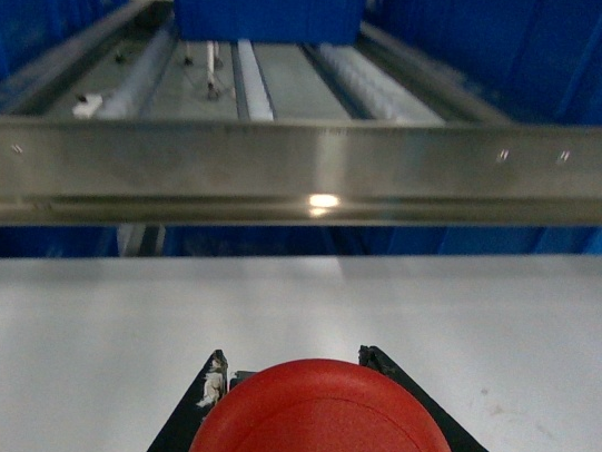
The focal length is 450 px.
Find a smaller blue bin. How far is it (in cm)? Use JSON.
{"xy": [314, 23], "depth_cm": 76.8}
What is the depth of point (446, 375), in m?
0.41
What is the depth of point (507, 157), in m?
0.39
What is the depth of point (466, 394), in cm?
39.7
